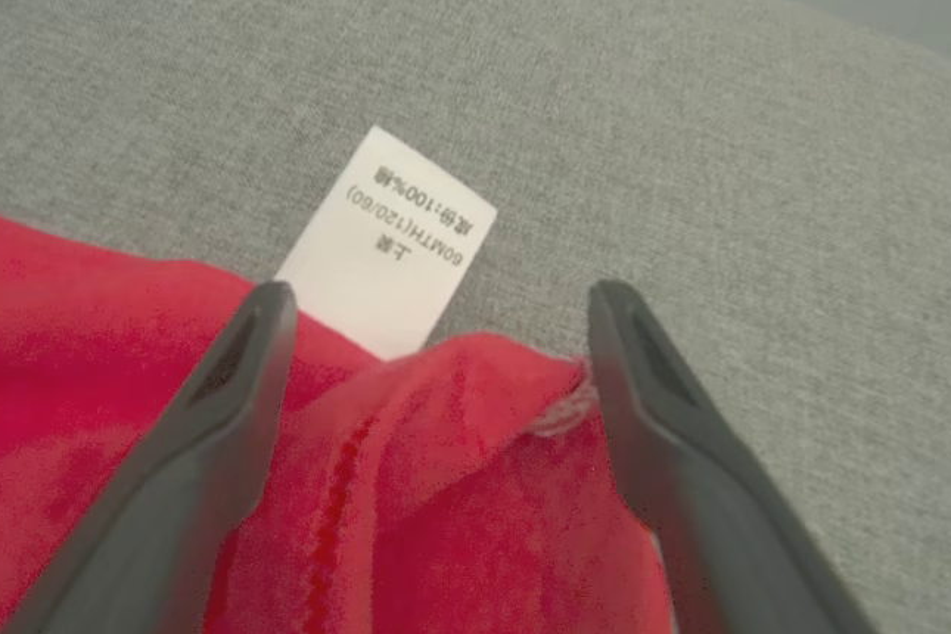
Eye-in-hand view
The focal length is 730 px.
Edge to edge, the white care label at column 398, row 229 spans 1 inch.
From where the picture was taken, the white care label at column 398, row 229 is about 5 inches away.
